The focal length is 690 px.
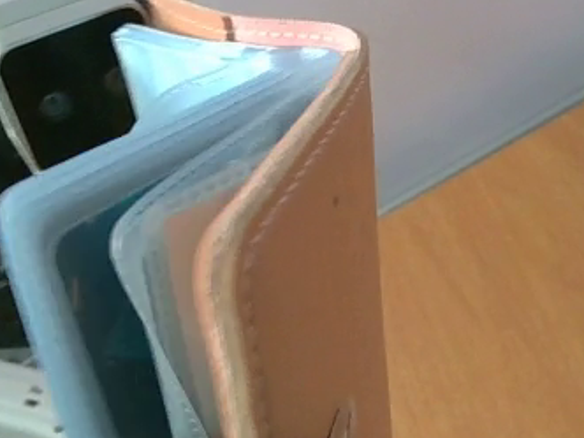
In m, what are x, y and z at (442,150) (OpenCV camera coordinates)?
(0.162, -0.073, 0.756)

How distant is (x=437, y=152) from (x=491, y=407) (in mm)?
326

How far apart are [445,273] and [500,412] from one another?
0.147 meters

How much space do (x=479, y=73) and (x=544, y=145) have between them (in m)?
0.106

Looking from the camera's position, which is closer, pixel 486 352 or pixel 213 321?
pixel 213 321

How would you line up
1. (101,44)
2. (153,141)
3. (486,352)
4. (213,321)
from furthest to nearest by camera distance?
1. (486,352)
2. (101,44)
3. (153,141)
4. (213,321)

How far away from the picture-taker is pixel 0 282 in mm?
307

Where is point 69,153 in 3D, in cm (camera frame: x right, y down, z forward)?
(-6.2, -1.8, 19.3)

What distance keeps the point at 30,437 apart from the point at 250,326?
16.98 inches

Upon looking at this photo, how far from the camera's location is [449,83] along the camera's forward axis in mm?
711

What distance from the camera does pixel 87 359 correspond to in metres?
0.099

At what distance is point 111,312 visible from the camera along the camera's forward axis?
99 millimetres

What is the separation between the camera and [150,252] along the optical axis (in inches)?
3.36

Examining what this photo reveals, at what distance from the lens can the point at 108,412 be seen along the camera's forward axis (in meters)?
0.102

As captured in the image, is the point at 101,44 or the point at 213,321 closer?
the point at 213,321

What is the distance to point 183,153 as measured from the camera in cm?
10.6

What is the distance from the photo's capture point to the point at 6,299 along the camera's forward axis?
1.014 feet

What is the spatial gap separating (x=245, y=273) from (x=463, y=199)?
60.5 centimetres

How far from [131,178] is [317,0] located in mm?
576

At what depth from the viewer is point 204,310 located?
8.3cm

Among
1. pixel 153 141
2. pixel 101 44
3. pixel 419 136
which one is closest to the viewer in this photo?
pixel 153 141

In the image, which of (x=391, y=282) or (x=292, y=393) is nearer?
(x=292, y=393)

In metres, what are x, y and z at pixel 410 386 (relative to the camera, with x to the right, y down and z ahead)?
(0.096, 0.135, 0.558)
